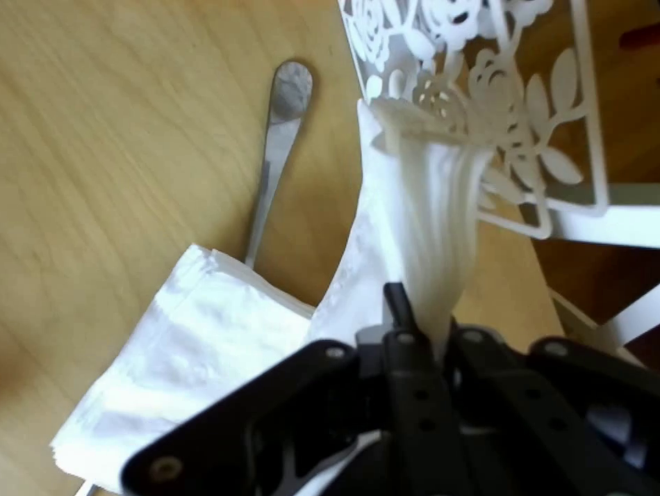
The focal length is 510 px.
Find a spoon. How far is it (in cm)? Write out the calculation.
Location: (283, 105)
Opposite edges: (257, 261), (297, 61)
Apparent size = √((297 - 257)² + (261 - 61)²) = 204 px
Actual size ≈ 12.4 cm
Distance from the camera = focal length × actual size / apparent size = 510 × 12.4 / 204 = 31.0 cm
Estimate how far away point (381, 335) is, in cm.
14.1
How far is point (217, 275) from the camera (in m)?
0.282
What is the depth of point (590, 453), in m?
0.079
